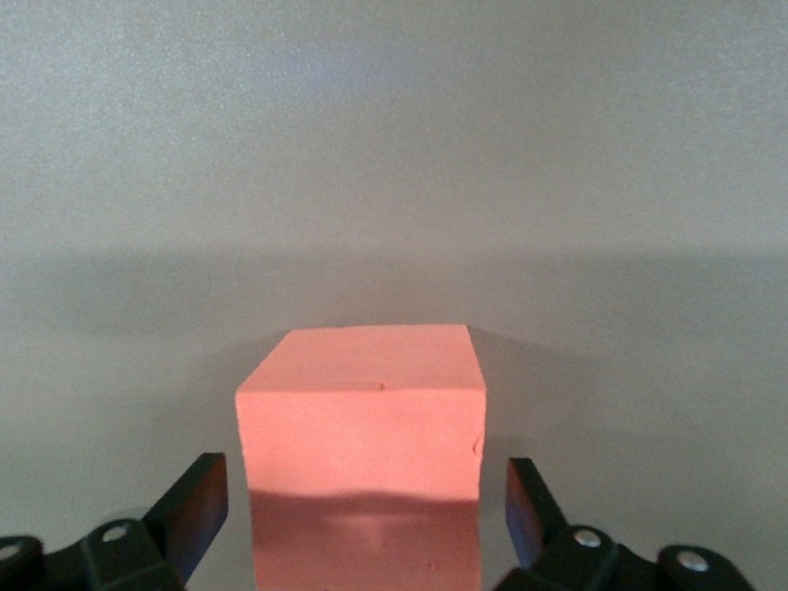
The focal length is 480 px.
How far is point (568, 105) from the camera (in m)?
0.14
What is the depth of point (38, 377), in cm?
18.0
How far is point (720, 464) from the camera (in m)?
0.17
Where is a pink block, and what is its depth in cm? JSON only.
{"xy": [362, 418], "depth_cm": 10.9}
